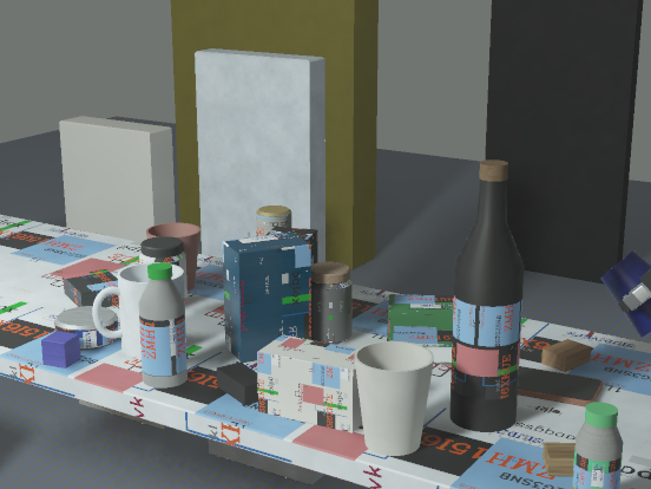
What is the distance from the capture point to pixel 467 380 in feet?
4.149

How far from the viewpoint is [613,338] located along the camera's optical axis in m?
1.548

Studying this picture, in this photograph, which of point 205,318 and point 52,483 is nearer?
point 205,318

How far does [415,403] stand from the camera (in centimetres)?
120.1

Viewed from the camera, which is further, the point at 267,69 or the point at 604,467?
the point at 267,69

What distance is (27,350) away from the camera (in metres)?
1.506

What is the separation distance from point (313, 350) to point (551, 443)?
0.288m

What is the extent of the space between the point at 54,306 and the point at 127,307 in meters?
0.249

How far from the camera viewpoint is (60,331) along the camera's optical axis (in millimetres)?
1505

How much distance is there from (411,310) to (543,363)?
212 mm

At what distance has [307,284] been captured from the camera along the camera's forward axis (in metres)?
1.472

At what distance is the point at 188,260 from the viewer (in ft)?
5.621

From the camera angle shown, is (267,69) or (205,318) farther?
(267,69)

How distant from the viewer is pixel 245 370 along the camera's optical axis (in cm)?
138.0

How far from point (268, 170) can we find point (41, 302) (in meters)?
0.998

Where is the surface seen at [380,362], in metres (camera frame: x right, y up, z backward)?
(0.061, -0.131, -1.258)

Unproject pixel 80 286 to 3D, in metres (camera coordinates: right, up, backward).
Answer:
(-0.363, -0.062, -1.667)
